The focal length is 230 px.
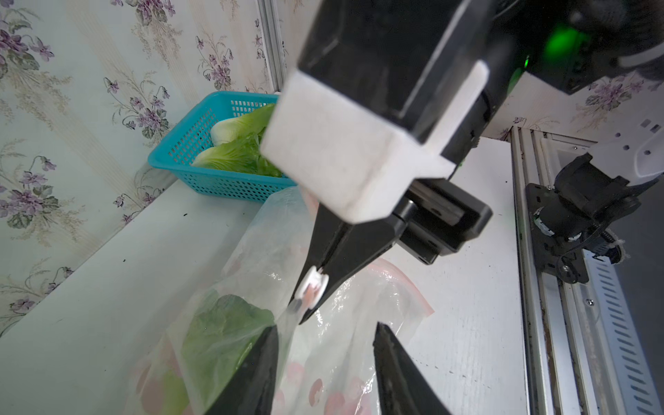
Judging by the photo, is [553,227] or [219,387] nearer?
[219,387]

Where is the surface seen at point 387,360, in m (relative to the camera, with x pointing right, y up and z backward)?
(0.019, -0.047, -0.075)

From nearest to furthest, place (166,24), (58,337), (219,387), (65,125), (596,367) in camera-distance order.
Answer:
(219,387)
(596,367)
(58,337)
(65,125)
(166,24)

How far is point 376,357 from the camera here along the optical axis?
9.6 cm

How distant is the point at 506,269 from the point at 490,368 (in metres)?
0.16

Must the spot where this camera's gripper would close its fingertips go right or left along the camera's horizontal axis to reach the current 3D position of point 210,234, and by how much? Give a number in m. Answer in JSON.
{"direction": "left", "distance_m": 0.225}

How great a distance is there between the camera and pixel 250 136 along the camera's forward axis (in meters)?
0.44

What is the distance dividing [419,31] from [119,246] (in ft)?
1.88

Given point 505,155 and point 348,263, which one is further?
point 505,155

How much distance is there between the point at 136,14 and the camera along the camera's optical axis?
42.6cm

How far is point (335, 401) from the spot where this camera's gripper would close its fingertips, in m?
0.25

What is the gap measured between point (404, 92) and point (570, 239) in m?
0.55

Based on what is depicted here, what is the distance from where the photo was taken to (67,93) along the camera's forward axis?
0.37m

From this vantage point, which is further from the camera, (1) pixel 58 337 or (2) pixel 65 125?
(2) pixel 65 125

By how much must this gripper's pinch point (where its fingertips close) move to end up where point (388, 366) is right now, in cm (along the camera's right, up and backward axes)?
(1.9, 0.2, 2.1)

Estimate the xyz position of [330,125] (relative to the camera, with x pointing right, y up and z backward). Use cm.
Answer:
(0.1, 1.6, -5.0)

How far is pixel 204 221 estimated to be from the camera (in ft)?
1.53

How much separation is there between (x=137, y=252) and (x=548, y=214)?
746 millimetres

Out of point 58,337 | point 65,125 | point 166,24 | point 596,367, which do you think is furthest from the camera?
point 166,24

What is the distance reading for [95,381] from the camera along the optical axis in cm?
31.1

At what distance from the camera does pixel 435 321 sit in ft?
1.14

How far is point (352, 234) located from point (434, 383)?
30.1 centimetres

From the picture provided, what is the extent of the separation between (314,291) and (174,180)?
59.0 centimetres

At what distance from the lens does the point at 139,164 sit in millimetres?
494

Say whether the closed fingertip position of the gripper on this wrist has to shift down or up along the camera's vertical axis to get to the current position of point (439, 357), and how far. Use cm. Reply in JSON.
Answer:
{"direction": "down", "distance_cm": 14.6}

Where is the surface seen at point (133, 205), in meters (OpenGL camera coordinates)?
(-0.417, -0.003, -0.498)

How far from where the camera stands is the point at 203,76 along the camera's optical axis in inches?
22.80
